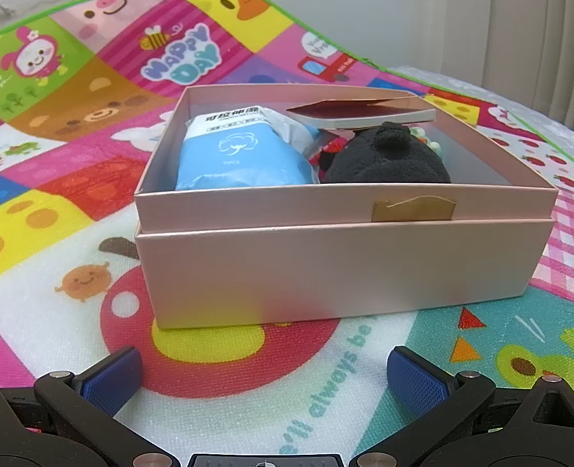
Question: Depth to the point at (140, 213), please. Give it in centimetres. Just the number.
Answer: 12.9

Question: how far away is the point at (314, 62) from the camera in this shot
Give it in centimetres. Just the number.
Answer: 64.1

Question: Is it more than 8 centimeters from the camera to the point at (222, 205)?
Answer: Yes.

Question: I'd like to know the distance between the point at (306, 280) and the point at (221, 392). Give it in centimetres. Just the number.
Answer: 5.6

Question: The point at (306, 280) is how far from the camera (centimetres)? Just the number.
Answer: 15.3

Question: depth from camera for the point at (221, 392)
Give it in centimetres. Just the number.
Answer: 13.1

Question: Depth to the point at (366, 274), please. Give it in centimetres. Just the number.
Answer: 15.6

